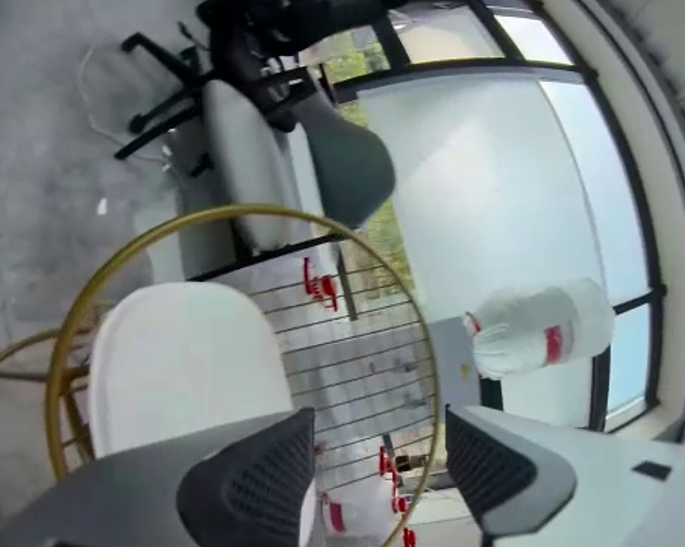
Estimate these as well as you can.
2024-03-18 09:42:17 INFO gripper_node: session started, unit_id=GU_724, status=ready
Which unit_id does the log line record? GU_724
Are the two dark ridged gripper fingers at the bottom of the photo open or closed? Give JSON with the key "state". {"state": "open"}
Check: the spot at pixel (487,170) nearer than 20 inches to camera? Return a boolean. False
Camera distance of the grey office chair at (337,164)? About 30.3 inches from the camera.
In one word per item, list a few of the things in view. chair, window, gripper, floor
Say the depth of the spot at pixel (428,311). 44.6 inches, roughly.
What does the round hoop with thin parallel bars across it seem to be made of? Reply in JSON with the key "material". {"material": "metal"}
